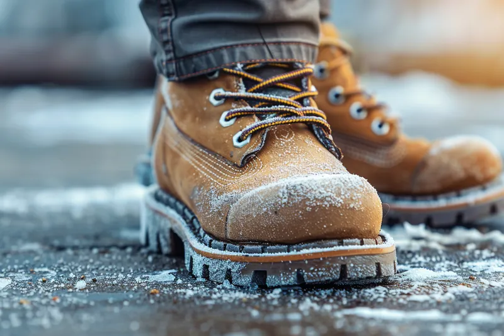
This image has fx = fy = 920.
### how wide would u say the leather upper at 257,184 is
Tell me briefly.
Best guess: 4 inches.

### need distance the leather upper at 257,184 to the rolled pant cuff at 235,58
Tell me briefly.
Just about 4 inches.

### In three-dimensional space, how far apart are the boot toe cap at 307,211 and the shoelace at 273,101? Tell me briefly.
About 4 inches.

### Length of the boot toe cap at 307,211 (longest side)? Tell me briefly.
Roughly 4 inches.

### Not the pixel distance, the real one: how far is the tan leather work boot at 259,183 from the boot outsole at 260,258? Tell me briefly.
Approximately 2 inches.

